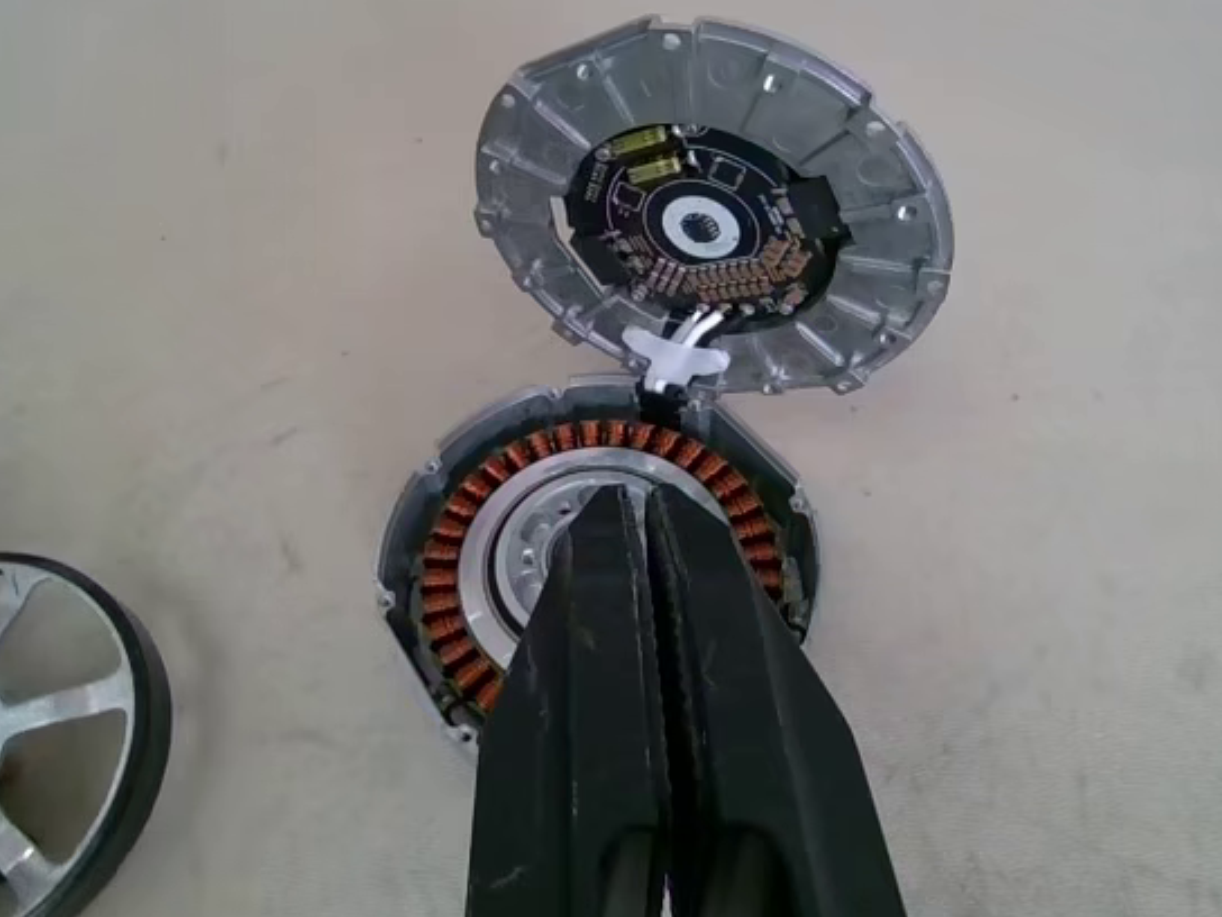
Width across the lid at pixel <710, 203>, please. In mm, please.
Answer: 90 millimetres
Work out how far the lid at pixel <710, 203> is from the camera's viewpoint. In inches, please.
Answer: 6.7 inches
